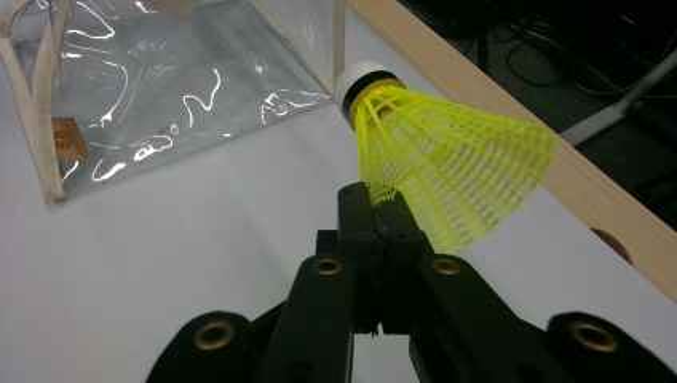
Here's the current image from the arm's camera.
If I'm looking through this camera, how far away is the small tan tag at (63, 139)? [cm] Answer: The small tan tag at (63, 139) sits about 24.8 centimeters away.
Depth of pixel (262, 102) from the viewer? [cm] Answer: I'd estimate 32.3 centimeters.
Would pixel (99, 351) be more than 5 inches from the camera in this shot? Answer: yes
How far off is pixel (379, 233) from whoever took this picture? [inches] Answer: Around 3.2 inches.
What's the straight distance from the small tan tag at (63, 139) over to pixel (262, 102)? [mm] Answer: It's about 155 millimeters.
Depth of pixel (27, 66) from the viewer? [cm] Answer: I'd estimate 31.2 centimeters.
